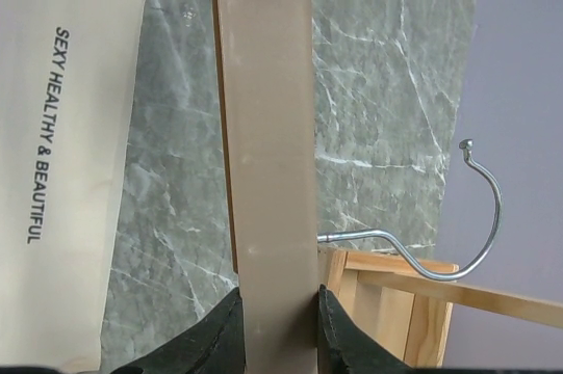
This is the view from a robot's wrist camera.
- So is the metal hook at 328,236 left of the fingers, or right of them?
(A) right
(B) left
- (A) right
- Along the approach direction, how far is the metal hook at 328,236 past the fingertips?
(A) 9.4 centimeters
(B) 19.5 centimeters
- (B) 19.5 centimeters
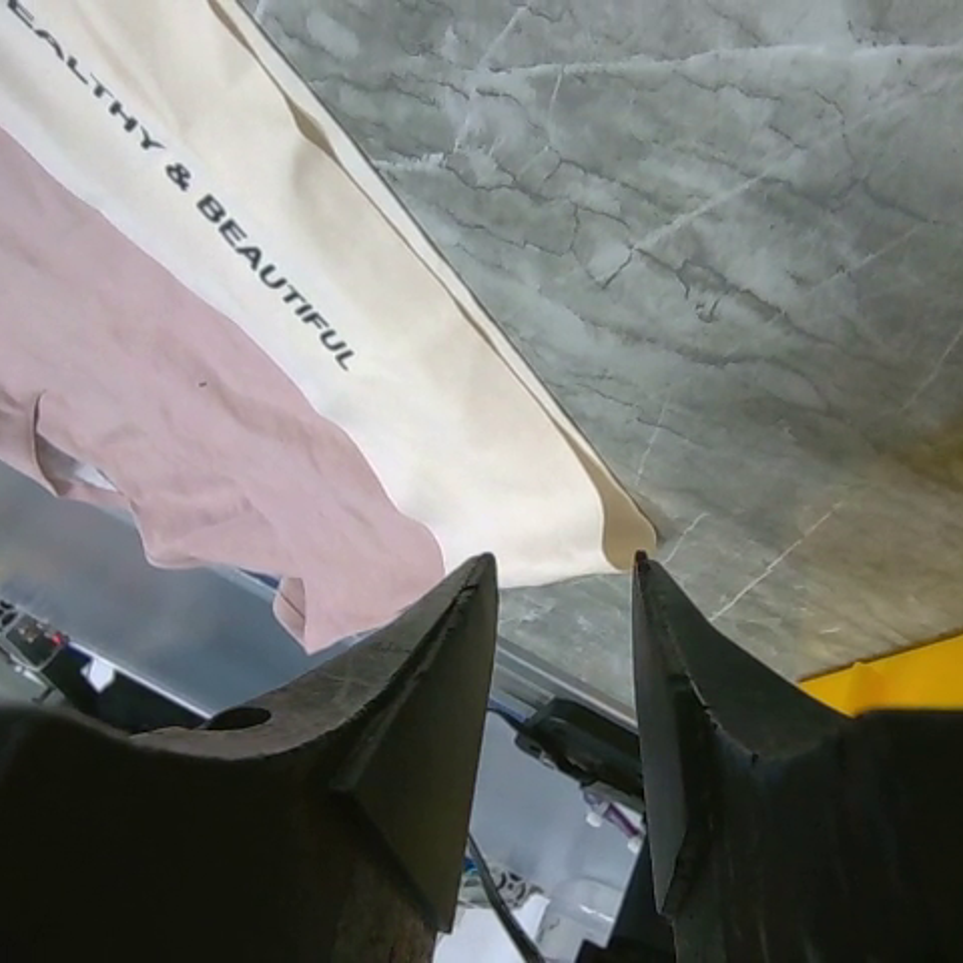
- So is the pink fabric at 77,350 left of the fingers, or right of them?
(A) right
(B) left
- (B) left
- Along the approach direction, how far is the pink fabric past the fingertips?
(A) 11.9 centimeters
(B) 45.5 centimeters
(C) 23.3 centimeters
- (A) 11.9 centimeters
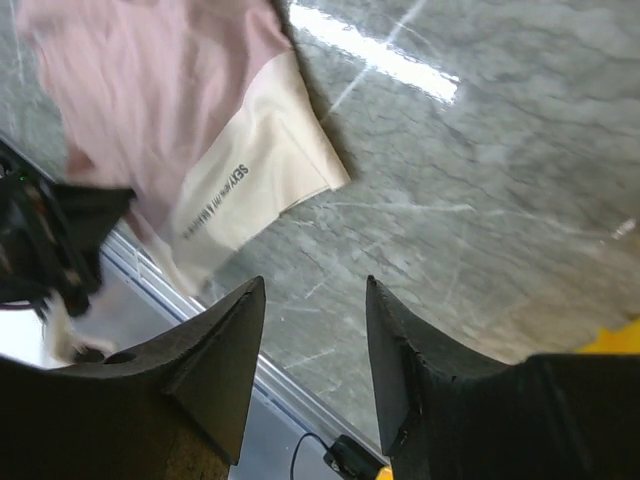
- So is the pink fabric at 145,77 left of the fingers, or right of them?
(A) right
(B) left
- (B) left
- Along the approach direction, how far is the pink fabric past the fingertips?
(A) 18.9 centimeters
(B) 29.9 centimeters
(C) 74.7 centimeters
(D) 47.2 centimeters
- (A) 18.9 centimeters
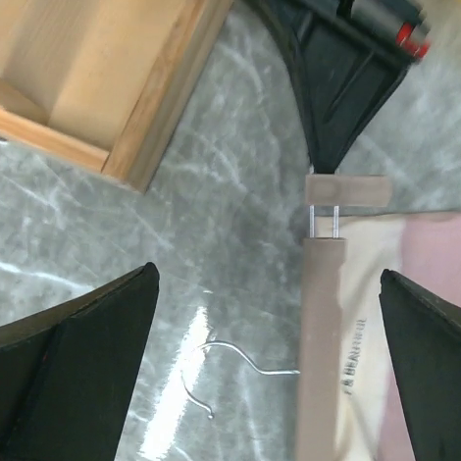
- So is the hook at 194,400 left of the fingers, or right of them?
(A) left
(B) right
- (A) left
- Along the approach direction, how far is the hook at 194,400 past the fingertips?
- 0.7 centimeters
